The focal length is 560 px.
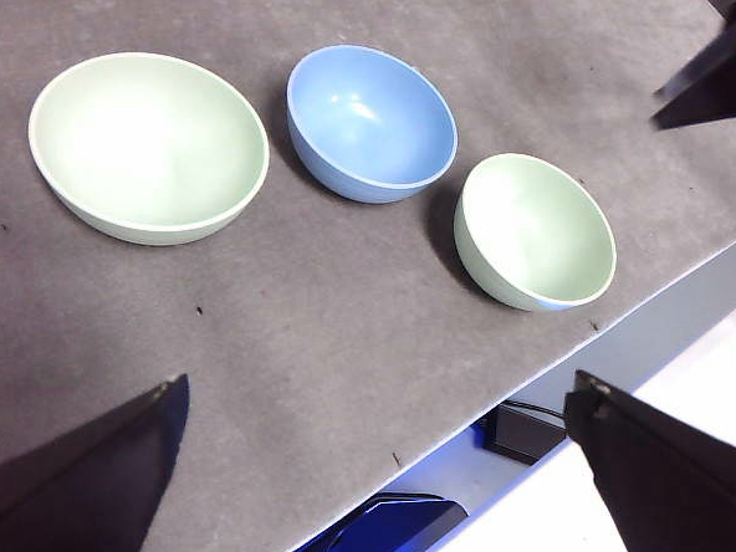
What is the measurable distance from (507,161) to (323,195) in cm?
15.9

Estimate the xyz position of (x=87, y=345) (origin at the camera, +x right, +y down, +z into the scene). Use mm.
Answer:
(-163, 40, 334)

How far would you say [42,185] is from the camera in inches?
14.67

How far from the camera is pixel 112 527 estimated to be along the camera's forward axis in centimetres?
5.5

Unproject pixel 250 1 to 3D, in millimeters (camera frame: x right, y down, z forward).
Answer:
(-107, -251, 523)

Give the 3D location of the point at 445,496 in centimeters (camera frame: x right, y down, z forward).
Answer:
(1.1, 3.1, 7.9)

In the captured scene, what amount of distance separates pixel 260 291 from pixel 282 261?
3.0 centimetres

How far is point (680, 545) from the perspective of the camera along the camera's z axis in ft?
0.17

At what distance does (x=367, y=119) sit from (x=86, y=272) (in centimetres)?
25.7

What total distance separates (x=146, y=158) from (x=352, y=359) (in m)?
0.20

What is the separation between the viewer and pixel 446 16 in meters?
0.62

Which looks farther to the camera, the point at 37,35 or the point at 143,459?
the point at 37,35

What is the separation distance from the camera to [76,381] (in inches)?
12.71

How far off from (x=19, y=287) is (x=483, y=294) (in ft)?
1.05

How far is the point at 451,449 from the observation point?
19.11 inches

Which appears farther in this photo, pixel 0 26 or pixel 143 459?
pixel 0 26

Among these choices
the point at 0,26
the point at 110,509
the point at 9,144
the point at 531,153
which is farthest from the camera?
the point at 531,153

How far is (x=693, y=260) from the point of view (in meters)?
0.57

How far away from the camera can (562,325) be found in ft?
1.55

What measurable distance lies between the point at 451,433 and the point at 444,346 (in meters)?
0.06

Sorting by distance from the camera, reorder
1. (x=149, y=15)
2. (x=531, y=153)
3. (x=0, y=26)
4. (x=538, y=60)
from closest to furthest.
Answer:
(x=0, y=26), (x=149, y=15), (x=531, y=153), (x=538, y=60)

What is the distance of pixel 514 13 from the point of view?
675 mm

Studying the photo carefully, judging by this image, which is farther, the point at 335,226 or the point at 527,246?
the point at 527,246
